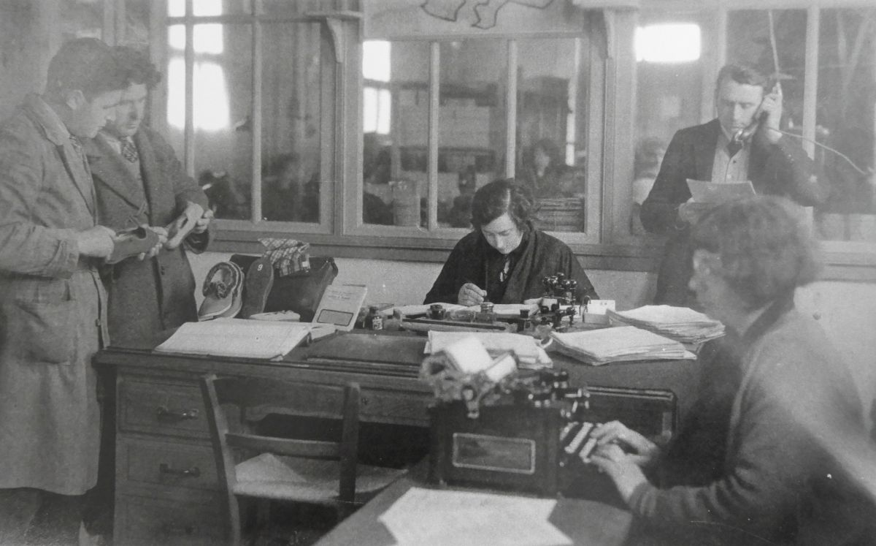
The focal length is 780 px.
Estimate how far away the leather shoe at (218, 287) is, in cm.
248.4
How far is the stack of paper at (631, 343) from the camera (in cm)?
190.5
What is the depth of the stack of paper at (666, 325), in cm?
210.9
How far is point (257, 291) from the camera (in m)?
2.483
